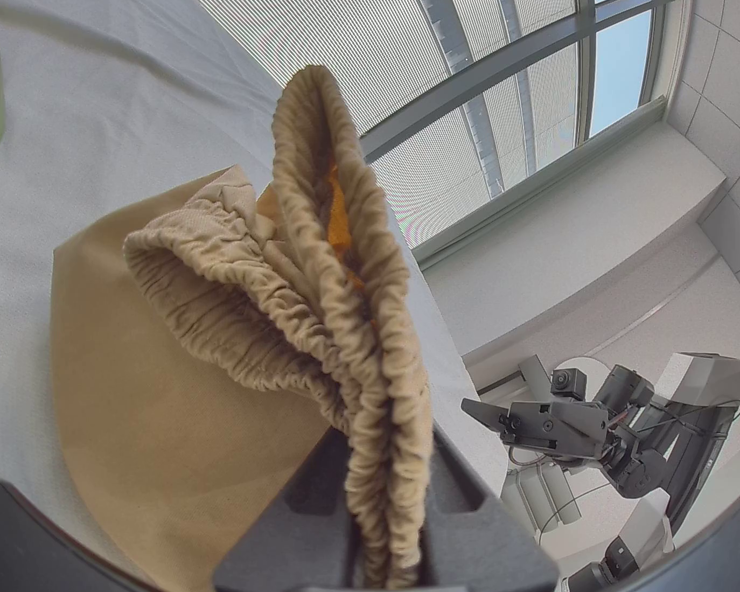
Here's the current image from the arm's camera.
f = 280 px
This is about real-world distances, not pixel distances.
As the crow flies, pixel (514, 272) to pixel (591, 318) is one hundred centimetres.
Straight-line distance, pixel (588, 53) to pixel (592, 99): forty-one centimetres.
The camera depth at pixel (591, 318) is two hundred seven centimetres.
The direct distance between pixel (468, 294) and pixel (579, 307) works out to one hundred fourteen centimetres.
Seen from the camera, of pixel (592, 99) and pixel (579, 307) the further one is pixel (579, 307).
The z-distance from the camera to pixel (588, 53) is one hundred two centimetres.
Seen from the camera, pixel (514, 272) lies at a depth of one hundred eighty-nine centimetres.
